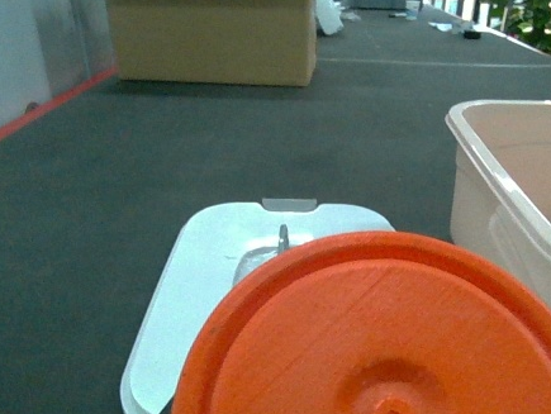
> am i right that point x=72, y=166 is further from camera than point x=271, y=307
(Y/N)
Y
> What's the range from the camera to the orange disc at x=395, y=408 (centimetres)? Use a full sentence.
The orange disc at x=395, y=408 has a depth from the camera of 6.2cm.
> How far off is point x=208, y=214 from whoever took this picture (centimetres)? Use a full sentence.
Point x=208, y=214 sits 59.9cm from the camera.
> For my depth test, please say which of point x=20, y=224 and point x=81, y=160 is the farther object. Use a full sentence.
Between point x=20, y=224 and point x=81, y=160, the more distant from the lens is point x=81, y=160.
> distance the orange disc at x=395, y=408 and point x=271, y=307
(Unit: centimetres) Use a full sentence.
Point x=271, y=307 lies at a distance from the orange disc at x=395, y=408 of about 2.0cm.
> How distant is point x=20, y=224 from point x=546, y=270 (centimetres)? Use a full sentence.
Measured in 3D, the distance from point x=546, y=270 to point x=20, y=224 is 56.7cm.
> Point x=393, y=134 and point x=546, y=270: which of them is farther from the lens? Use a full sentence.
Between point x=393, y=134 and point x=546, y=270, the more distant from the lens is point x=393, y=134.
